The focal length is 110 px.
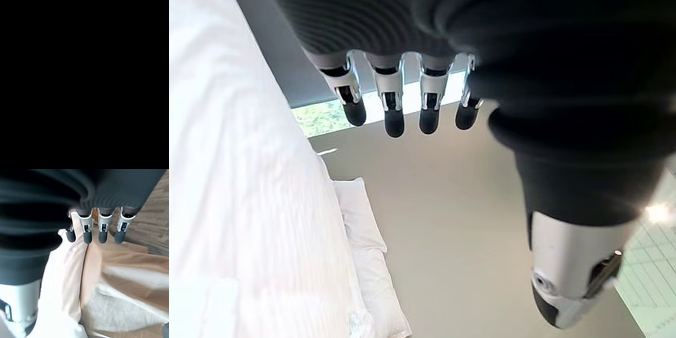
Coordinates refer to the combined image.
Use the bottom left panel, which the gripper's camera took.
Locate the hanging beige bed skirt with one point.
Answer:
(128,274)

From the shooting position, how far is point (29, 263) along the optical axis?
0.214 ft

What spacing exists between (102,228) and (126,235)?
94.6cm

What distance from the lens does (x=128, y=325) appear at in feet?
1.236

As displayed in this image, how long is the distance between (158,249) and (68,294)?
661 millimetres

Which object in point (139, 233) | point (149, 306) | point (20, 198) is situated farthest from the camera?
point (139, 233)

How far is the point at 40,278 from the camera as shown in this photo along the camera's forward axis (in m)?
0.079

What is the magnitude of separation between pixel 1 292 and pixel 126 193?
0.099 metres

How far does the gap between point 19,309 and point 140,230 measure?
97.9 centimetres

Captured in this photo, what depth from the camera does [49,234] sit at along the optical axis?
0.213 feet

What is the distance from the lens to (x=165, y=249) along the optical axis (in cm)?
68.8

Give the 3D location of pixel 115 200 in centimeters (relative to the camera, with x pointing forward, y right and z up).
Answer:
(7.4, 2.0, 3.4)

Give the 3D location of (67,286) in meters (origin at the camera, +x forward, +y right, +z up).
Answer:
(0.395, -0.060, -0.117)

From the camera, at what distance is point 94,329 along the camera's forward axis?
36.8 centimetres

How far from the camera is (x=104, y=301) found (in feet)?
1.161

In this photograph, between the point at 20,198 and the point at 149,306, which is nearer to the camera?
the point at 20,198

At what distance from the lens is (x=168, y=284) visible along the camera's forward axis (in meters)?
0.351

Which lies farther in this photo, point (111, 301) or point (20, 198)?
point (111, 301)
